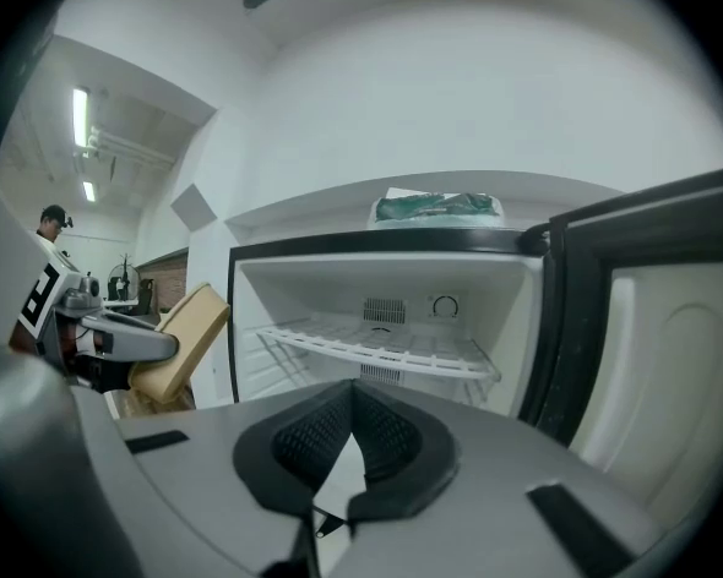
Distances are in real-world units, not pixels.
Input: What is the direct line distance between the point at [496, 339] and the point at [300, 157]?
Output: 0.742 m or so.
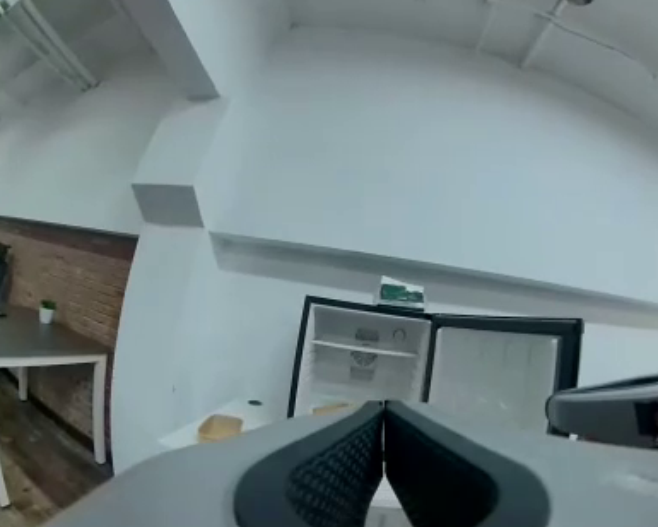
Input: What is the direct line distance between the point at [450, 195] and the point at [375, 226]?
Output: 0.391 m or so.
